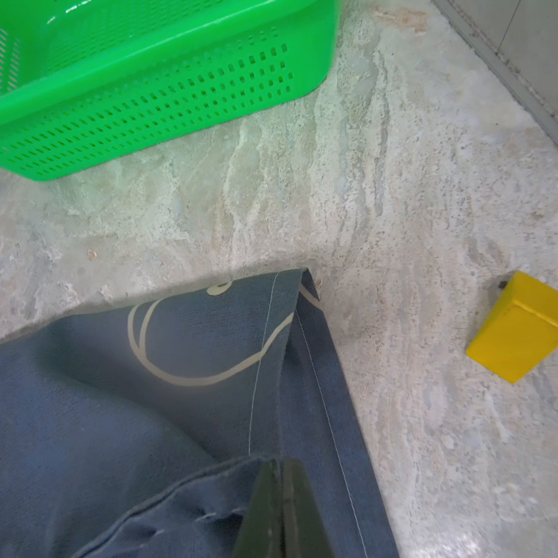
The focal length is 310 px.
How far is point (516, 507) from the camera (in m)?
0.168
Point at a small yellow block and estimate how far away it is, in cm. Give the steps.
Location: (523, 329)
Opposite edges: (498, 374), (552, 287)
Span in the image = √((552 − 498)² + (374 − 287)²) = 102 px
Physical span ≈ 5.6 cm
Depth = focal length × physical span / span in the image = 310 × 5.6 / 102 = 17.0 cm
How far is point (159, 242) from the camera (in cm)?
26.2
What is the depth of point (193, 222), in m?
0.258
